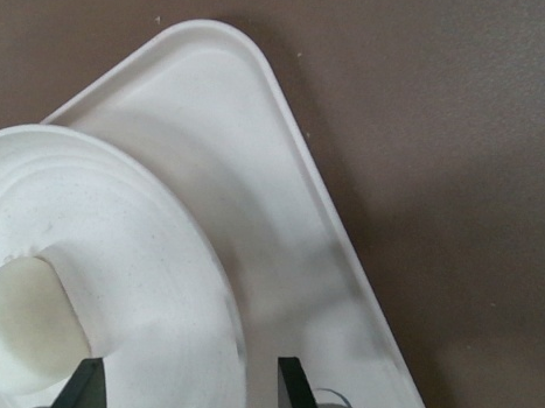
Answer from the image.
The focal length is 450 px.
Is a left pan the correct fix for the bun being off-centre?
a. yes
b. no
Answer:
a.
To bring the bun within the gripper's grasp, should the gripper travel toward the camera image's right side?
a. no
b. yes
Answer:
a.
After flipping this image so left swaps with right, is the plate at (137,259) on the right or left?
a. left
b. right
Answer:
b.
